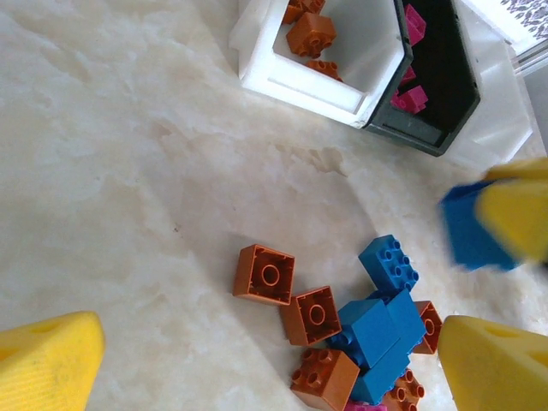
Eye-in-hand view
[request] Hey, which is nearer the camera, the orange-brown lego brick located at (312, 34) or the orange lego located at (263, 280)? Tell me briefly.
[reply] The orange lego.
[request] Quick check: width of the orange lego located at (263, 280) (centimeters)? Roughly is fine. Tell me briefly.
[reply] Around 4 centimetres across.
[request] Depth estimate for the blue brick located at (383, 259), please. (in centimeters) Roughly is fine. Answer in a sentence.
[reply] I'd say 28 centimetres.
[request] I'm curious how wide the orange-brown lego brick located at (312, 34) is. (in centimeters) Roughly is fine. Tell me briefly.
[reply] Maybe 4 centimetres.
